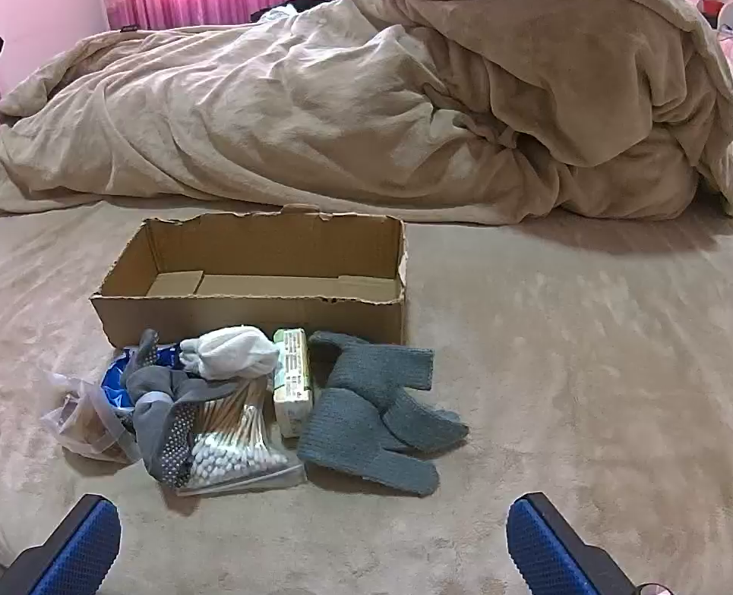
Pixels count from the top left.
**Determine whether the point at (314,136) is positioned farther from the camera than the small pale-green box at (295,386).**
Yes.

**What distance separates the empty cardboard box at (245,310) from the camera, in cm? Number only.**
33.3

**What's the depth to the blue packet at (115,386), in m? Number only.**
0.325

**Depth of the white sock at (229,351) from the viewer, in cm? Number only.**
27.8

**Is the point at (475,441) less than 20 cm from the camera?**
No.

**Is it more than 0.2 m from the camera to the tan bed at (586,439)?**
Yes.

